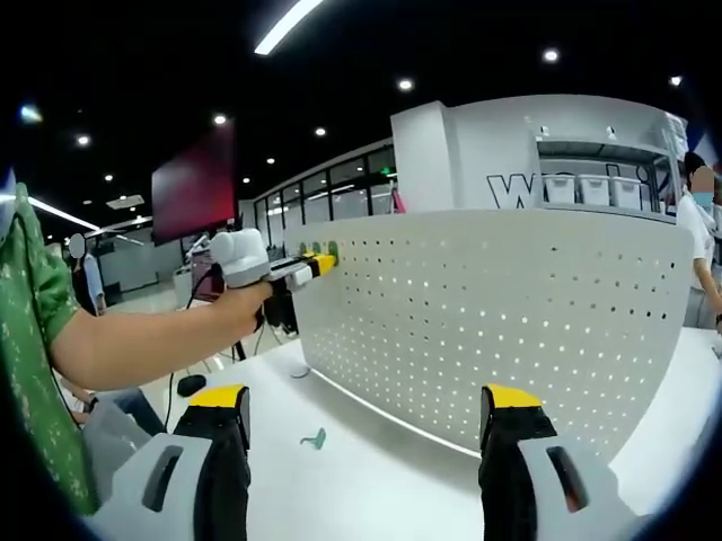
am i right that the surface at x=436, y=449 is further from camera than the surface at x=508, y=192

Nope

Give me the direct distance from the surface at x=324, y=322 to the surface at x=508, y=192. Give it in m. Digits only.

2.509

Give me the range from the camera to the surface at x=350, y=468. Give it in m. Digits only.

0.294

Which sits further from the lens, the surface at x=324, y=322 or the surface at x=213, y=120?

surface at x=213, y=120

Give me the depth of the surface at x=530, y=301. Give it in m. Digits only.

0.204

